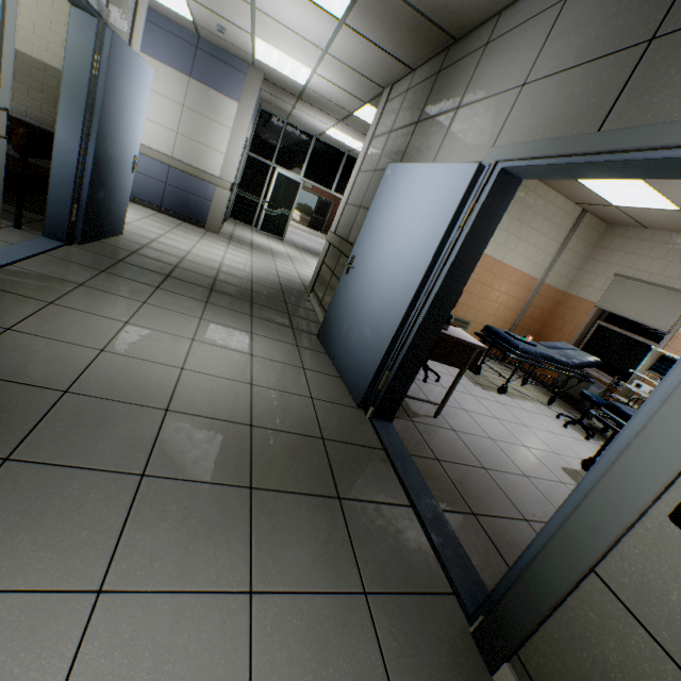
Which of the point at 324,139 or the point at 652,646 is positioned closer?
the point at 652,646

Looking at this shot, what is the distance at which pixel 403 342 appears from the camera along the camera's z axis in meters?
2.67

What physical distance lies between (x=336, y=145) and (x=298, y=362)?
9389 mm

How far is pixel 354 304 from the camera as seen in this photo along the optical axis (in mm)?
3396

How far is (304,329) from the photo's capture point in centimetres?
425

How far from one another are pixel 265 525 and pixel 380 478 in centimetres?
88

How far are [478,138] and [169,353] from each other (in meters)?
2.81

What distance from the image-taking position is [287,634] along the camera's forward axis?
4.00ft

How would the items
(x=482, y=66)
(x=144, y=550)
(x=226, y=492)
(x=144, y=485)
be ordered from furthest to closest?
(x=482, y=66) → (x=226, y=492) → (x=144, y=485) → (x=144, y=550)

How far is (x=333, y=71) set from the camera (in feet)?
17.1

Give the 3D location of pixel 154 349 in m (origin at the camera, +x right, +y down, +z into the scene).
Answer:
(-1.37, 0.07, 2.51)

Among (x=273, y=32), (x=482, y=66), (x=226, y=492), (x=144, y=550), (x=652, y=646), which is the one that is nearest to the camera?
(x=652, y=646)

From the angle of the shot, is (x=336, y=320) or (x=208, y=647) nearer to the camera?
(x=208, y=647)

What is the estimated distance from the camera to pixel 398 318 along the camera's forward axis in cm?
267

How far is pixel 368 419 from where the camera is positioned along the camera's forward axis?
2846mm

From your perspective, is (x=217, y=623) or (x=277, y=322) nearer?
(x=217, y=623)

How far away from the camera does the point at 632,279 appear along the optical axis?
5867mm

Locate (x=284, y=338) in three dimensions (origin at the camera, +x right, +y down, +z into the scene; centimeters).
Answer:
(-61, -2, 371)

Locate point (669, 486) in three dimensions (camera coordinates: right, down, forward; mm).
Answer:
(1024, 455, 1059)

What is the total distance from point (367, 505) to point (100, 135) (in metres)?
4.18

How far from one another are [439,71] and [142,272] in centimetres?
381

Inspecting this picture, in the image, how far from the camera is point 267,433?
217cm

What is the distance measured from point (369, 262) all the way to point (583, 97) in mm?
1907
